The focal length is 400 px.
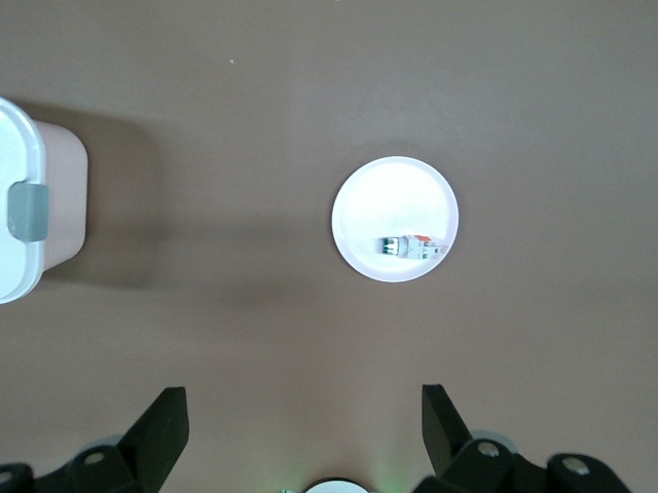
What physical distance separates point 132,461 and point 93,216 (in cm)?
57.3

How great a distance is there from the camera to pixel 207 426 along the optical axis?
66.2 centimetres

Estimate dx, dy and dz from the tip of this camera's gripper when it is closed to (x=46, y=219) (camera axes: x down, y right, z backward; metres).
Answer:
(-0.092, -0.311, -0.281)

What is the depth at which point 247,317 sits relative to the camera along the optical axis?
624mm

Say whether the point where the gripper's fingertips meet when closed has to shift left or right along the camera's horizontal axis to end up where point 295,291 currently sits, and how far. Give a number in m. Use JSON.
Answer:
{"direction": "left", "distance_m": 0.044}

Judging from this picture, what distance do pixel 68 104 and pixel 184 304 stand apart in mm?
331

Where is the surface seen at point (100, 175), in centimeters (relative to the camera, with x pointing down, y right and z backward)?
(-10.7, -33.7, -57.7)

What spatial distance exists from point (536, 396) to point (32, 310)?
82.5 cm

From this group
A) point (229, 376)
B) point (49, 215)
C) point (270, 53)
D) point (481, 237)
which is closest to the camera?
point (49, 215)

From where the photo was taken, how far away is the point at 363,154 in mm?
576

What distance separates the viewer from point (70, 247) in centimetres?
54.7

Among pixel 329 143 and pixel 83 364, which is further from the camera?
pixel 83 364

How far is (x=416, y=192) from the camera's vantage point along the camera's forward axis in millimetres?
583

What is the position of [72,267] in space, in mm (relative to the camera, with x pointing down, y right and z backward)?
(30, -396, -604)

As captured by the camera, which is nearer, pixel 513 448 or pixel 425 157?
pixel 425 157

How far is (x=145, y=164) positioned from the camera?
57.5cm

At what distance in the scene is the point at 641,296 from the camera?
625 mm

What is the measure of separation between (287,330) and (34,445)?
0.48 metres

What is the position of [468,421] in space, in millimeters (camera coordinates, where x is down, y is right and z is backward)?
(293, 231, -666)

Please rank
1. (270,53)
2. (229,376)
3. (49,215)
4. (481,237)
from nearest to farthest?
(49,215), (270,53), (481,237), (229,376)

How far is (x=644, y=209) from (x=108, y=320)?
2.768 feet

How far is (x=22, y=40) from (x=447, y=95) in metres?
0.59

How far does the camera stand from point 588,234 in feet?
1.98

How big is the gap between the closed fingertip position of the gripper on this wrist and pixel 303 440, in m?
0.57

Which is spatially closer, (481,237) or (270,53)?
(270,53)

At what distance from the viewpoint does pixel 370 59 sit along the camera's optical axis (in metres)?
0.55

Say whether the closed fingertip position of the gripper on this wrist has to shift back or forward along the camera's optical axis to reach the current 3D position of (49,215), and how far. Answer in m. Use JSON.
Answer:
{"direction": "forward", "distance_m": 0.299}
